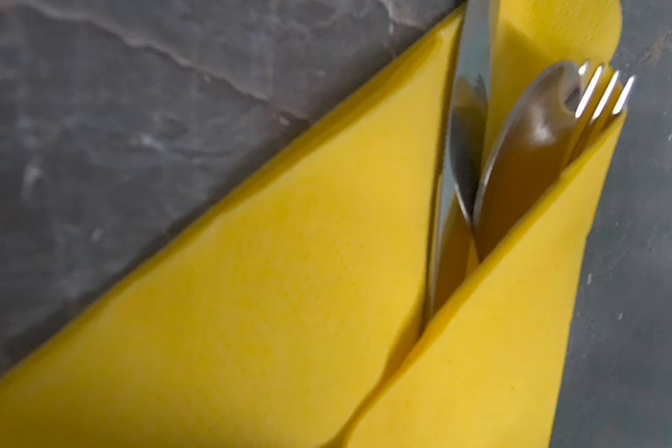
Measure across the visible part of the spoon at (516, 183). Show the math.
Physical size ≈ 5.0 cm
Edges: (486, 255), (570, 61)
Apparent size = √((570 − 486)² + (255 − 61)²) = 211 px
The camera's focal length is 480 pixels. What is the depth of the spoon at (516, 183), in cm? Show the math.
Depth = focal length × physical size / apparent size = 480 × 5.0 / 211 = 11.4 cm
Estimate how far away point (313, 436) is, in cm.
8.7
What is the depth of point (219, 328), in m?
0.071
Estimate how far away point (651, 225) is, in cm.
24.3
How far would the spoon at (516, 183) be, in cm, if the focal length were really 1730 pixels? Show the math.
Depth = focal length × physical size / apparent size = 1730 × 5.0 / 211 = 41.0 cm
